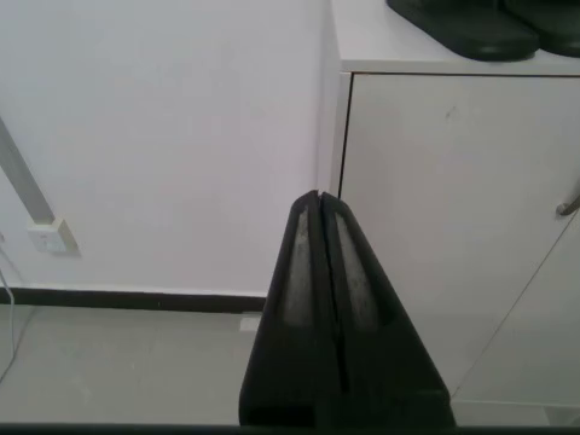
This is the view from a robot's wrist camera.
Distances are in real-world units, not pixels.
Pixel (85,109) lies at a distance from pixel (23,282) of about 60.7 centimetres.
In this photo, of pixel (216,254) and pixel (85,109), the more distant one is pixel (216,254).
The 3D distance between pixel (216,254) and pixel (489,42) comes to 73.8 centimetres.
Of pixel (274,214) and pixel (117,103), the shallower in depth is pixel (117,103).
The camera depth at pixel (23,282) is 102.4 centimetres.
